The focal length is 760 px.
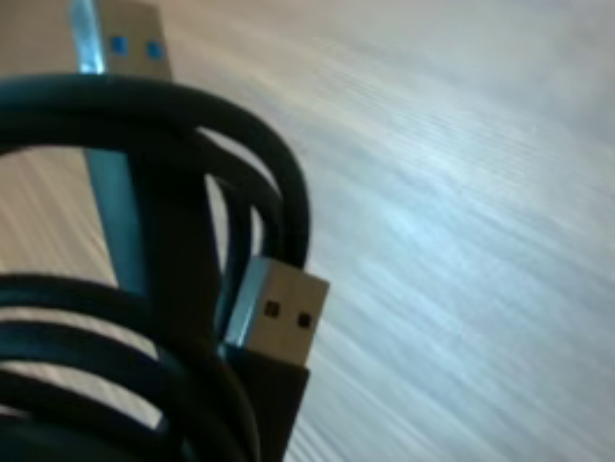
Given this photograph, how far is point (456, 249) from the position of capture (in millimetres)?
338

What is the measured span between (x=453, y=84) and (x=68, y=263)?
0.260 meters

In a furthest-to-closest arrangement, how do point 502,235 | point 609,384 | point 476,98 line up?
point 476,98, point 502,235, point 609,384

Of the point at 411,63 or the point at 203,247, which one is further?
the point at 411,63

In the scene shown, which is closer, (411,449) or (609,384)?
(609,384)

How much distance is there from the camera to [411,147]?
377 mm

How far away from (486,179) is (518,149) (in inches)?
0.77

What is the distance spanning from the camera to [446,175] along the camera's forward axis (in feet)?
1.181

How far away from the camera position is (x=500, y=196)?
13.41 inches

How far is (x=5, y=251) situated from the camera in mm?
515

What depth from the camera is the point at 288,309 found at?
3.90 inches

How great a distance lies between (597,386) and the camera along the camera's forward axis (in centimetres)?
28.3

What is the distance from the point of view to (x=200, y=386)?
0.084 m

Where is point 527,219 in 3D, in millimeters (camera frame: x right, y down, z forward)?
(92, -5, 329)

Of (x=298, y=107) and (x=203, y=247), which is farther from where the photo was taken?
(x=298, y=107)

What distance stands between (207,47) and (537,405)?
12.77 inches

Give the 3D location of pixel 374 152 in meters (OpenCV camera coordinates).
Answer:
(0.033, -0.040, 0.388)

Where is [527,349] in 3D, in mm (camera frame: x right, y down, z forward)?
(85, 46, 302)

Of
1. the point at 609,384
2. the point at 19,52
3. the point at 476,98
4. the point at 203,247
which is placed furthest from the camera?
the point at 19,52

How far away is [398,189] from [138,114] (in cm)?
29.3

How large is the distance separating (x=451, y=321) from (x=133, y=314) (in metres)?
0.255

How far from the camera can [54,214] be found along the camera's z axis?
1.657 ft
